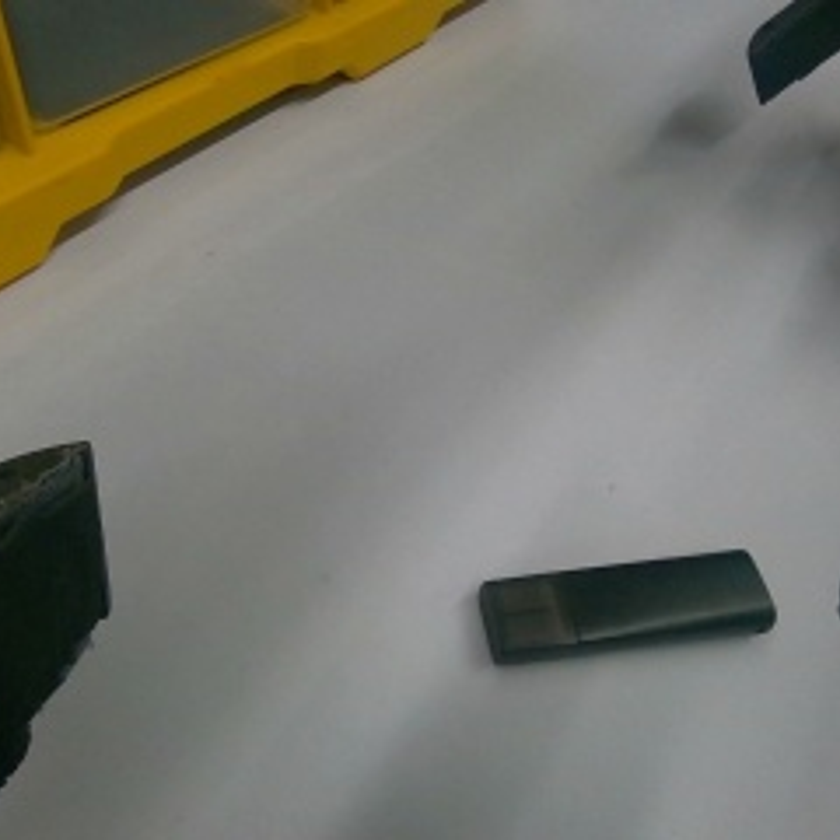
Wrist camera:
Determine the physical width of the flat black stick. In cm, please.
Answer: About 1.6 cm.
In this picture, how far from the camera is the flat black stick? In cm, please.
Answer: 15.7 cm, roughly.
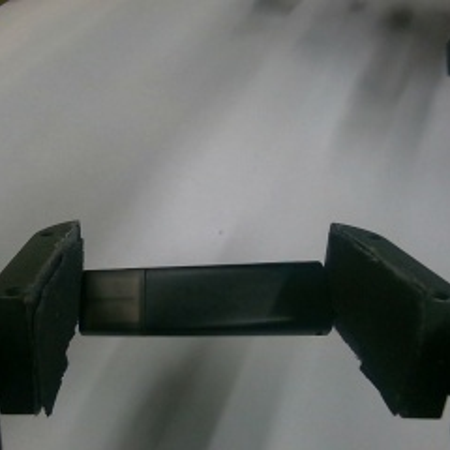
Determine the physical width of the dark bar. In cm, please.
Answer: About 1.4 cm.
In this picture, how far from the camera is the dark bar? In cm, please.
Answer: 8.7 cm, roughly.
